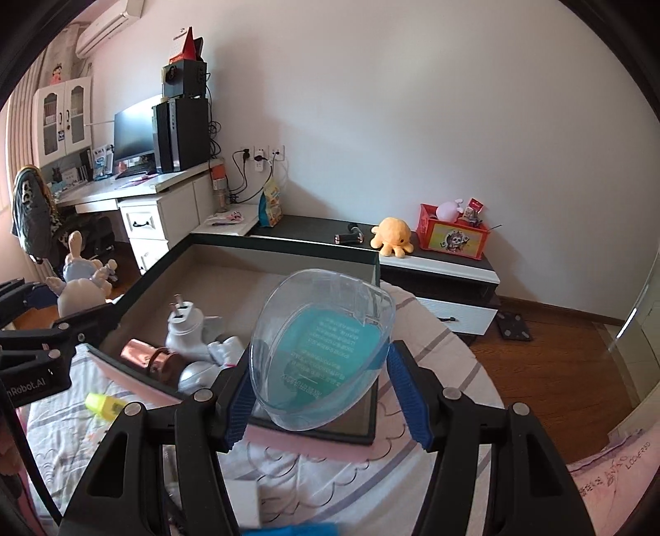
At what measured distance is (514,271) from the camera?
1.271 m

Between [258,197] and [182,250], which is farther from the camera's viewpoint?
[258,197]

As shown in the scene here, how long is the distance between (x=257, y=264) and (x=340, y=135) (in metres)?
1.008

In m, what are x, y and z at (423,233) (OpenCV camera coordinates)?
(0.459, -0.231, 1.109)

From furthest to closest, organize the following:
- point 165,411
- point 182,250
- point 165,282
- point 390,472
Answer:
point 182,250 > point 165,282 > point 390,472 > point 165,411

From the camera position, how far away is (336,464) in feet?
0.524

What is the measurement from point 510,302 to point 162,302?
1.825 meters

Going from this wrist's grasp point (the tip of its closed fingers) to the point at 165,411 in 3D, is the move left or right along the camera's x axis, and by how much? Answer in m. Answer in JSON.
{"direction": "left", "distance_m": 0.054}

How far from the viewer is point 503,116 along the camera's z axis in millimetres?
824

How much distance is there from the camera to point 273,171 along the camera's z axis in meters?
1.227

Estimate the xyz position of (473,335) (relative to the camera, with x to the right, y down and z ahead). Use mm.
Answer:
(766, 274, 1131)

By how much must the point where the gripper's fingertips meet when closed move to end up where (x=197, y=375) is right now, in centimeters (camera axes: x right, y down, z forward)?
(-10.0, 3.6, 4.2)

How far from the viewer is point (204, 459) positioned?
46mm

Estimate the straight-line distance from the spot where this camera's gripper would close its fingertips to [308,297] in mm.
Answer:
30

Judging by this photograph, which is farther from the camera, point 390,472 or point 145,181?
point 145,181

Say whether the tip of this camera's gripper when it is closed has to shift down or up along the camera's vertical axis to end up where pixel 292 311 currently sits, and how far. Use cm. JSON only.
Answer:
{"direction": "up", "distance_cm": 2.3}

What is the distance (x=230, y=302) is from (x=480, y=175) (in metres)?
1.297

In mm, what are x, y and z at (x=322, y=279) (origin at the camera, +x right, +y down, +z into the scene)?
(-1, -2, 144)

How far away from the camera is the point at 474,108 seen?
2.787 feet

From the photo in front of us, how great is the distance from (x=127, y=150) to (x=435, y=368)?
184.0 centimetres

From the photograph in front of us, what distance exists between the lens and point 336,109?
1.001 m

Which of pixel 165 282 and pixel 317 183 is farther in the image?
pixel 317 183

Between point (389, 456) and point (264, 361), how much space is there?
146mm

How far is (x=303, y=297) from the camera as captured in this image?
130mm

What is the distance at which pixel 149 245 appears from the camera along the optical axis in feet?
3.181

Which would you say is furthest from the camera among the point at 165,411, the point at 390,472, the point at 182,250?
the point at 182,250

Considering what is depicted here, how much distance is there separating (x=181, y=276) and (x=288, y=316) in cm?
27.9
